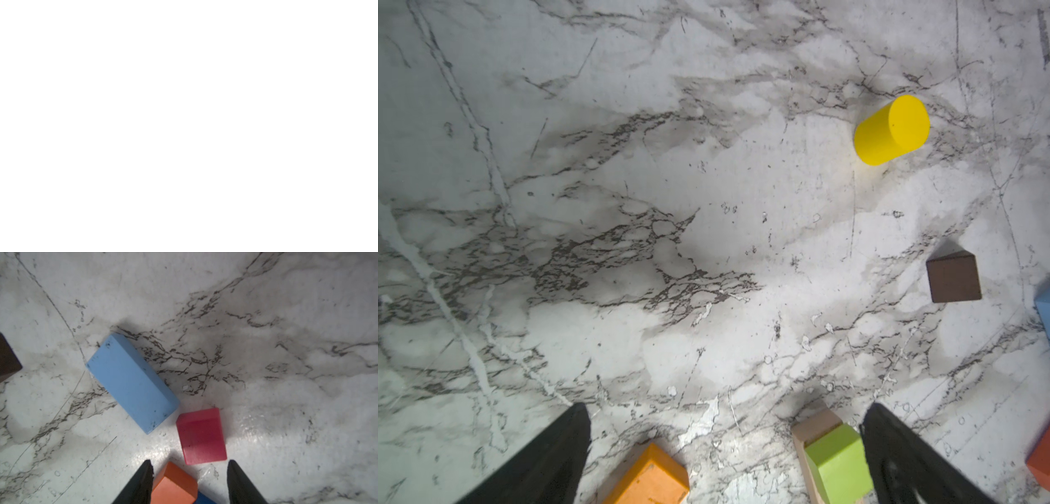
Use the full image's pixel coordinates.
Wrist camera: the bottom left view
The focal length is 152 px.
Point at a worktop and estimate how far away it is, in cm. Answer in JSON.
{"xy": [308, 322], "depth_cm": 9.2}
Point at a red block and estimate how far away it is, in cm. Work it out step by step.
Location: (200, 435)
Edges: (180, 440), (222, 433)
Span in the image = sqrt((222 - 180)**2 + (440 - 433)**2) = 43 px
Actual span ~ 2.9 cm
Depth = focal length * actual span / span in the image = 152 * 2.9 / 43 = 10.3 cm
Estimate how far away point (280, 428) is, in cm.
10.8
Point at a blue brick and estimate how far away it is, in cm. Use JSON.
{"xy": [130, 381], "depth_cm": 9.8}
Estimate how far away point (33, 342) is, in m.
0.117
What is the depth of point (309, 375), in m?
0.099
